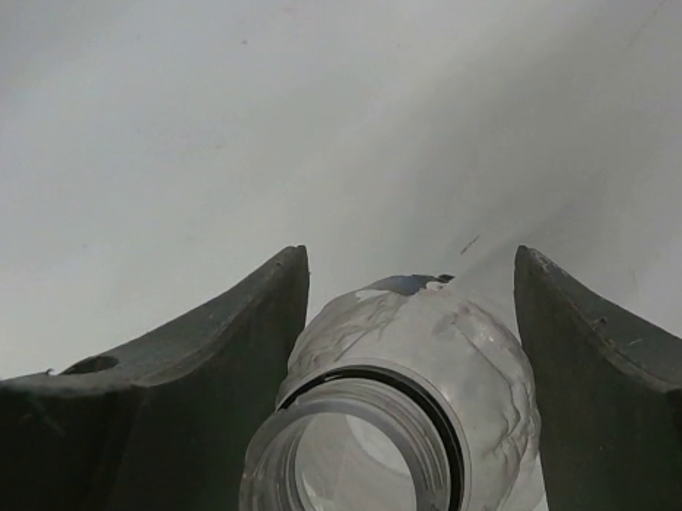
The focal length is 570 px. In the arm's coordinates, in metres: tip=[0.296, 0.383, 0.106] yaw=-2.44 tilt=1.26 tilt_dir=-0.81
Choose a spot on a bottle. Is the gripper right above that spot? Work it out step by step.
Bottle: pixel (400, 437)
Where the gripper would land: (450, 315)
Offset right in the image ≈ 0.004 m
Offset up in the image ≈ -0.042 m
Image right, in the arm's axes = (cos(yaw), sin(yaw)) = (cos(-2.44), sin(-2.44)) = (-0.764, -0.645)
Image up, in the arm's axes = (-sin(yaw), cos(yaw)) = (0.645, -0.764)
Move = offset right · image right + offset up · image up = 0.004 · (-0.764, -0.645) + (-0.042) · (0.645, -0.764) = (-0.030, 0.030) m
Target = tip + move = (0.296, 0.383) + (-0.030, 0.030) = (0.266, 0.413) m
Distance to move = √((-0.030)² + 0.030²) = 0.042 m
Lined up (within 0.02 m)? 0.042 ≥ 0.02, so no
